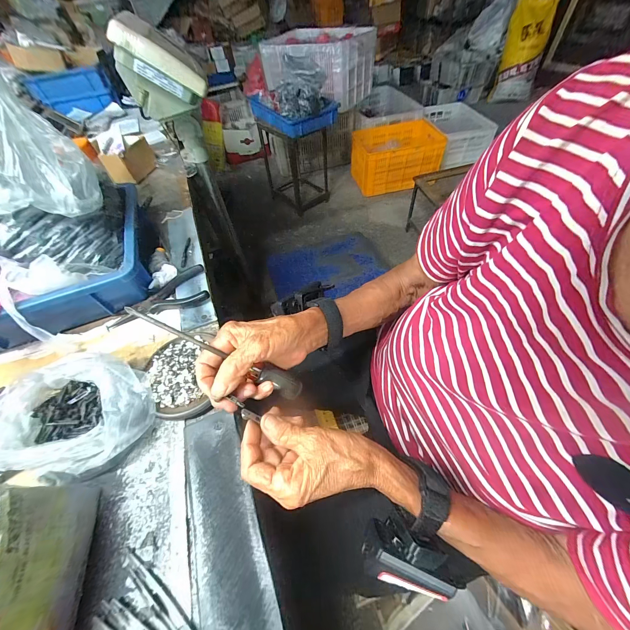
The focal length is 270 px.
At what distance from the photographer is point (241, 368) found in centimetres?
23.2

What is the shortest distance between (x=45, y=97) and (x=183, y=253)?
3.781 ft

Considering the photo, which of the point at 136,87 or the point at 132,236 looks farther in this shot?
the point at 136,87

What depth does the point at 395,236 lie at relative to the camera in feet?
4.638

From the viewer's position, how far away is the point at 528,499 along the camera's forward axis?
0.205 m

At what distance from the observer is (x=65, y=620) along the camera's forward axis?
21.0 centimetres

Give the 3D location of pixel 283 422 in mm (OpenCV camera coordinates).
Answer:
(-28, 96, 238)

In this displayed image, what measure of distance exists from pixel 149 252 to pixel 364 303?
1.256 feet

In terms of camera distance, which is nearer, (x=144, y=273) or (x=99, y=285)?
(x=99, y=285)

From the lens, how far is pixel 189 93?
1.687 ft

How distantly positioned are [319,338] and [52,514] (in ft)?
0.905

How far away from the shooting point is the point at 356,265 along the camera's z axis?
1198 mm

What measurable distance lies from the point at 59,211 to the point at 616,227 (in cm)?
55.7

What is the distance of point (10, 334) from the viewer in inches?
15.17

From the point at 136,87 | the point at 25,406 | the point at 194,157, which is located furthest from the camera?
the point at 194,157

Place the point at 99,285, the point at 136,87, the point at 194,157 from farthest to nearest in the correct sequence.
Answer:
the point at 194,157 → the point at 136,87 → the point at 99,285

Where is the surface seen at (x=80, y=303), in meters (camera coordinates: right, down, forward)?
(-0.329, -0.017, 0.373)

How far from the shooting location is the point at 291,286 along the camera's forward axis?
1.155 metres

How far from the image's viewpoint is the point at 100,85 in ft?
3.354

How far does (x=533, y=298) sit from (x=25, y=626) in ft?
1.388

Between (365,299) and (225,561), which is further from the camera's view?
(365,299)

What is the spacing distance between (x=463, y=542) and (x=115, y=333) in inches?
19.00

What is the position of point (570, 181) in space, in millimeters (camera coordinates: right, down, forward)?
(155, -81, 161)
